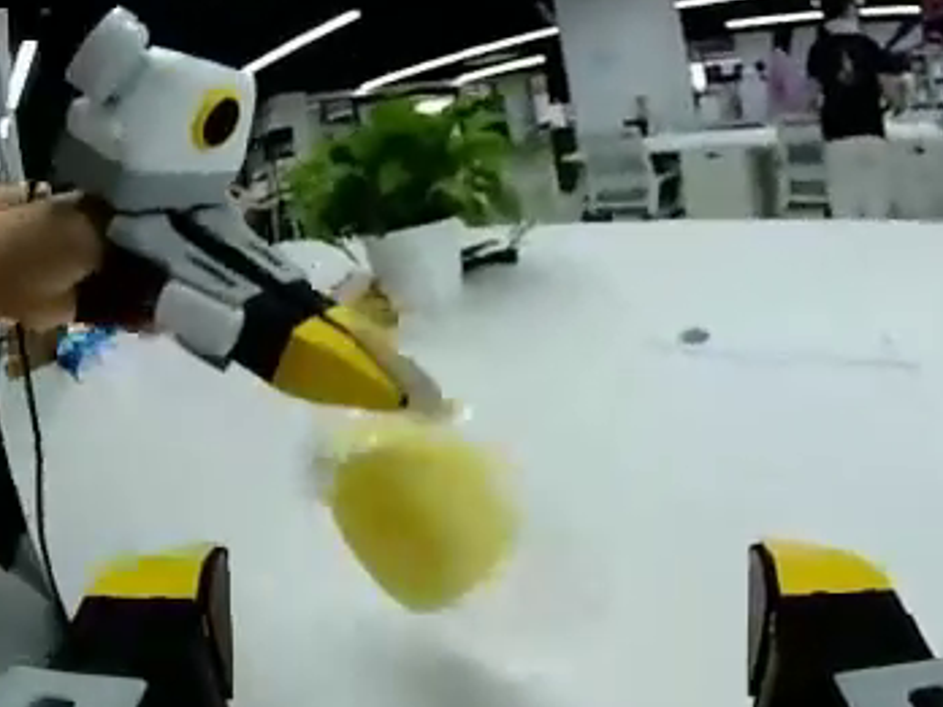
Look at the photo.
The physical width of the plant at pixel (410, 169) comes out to 183 millimetres.
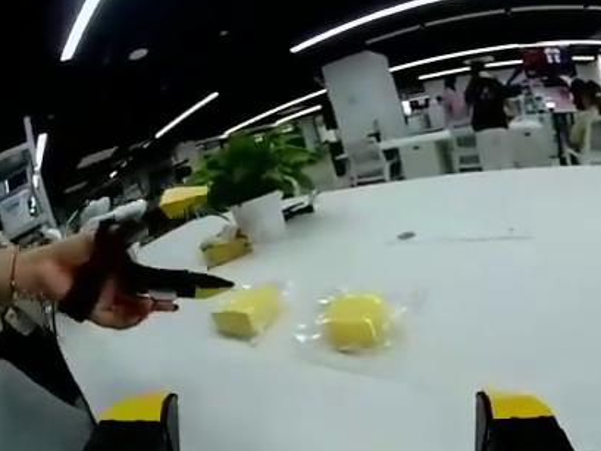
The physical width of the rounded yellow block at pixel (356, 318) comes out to 76 millimetres.
